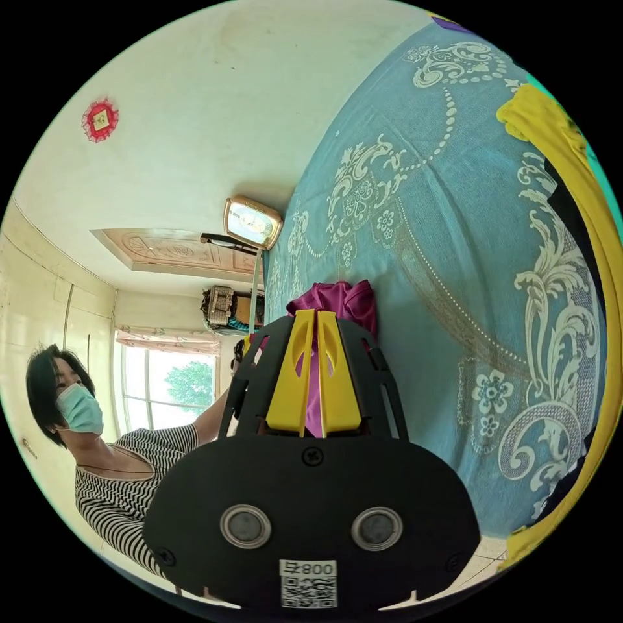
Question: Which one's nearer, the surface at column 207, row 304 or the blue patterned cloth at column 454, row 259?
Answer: The blue patterned cloth at column 454, row 259.

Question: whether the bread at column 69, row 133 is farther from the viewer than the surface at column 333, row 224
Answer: Bread not visible.

